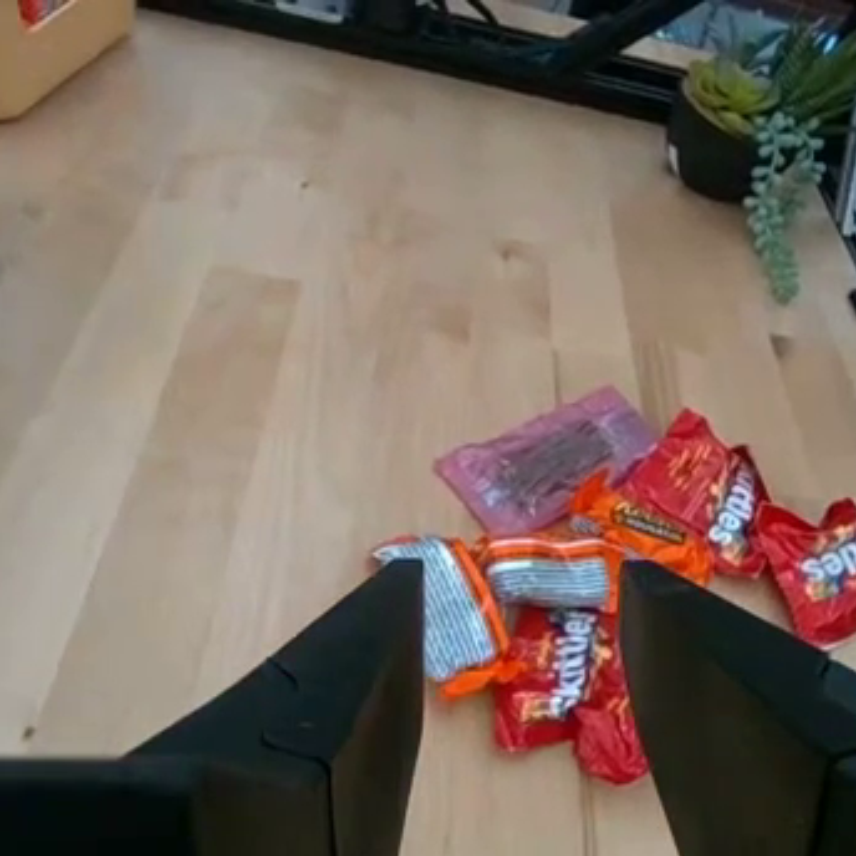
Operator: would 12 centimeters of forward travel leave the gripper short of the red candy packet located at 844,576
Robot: yes
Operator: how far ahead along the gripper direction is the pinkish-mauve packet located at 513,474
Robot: 25.6 centimeters forward.
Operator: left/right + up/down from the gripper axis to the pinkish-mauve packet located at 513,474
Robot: The gripper should go 1.3 centimeters right and 8.1 centimeters down.
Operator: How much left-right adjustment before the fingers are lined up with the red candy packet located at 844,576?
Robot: About 16.1 centimeters right, I think.
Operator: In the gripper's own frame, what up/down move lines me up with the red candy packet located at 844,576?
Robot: For the arm to point straight at the red candy packet located at 844,576, its up/down shift in gripper coordinates is 11.7 centimeters down.
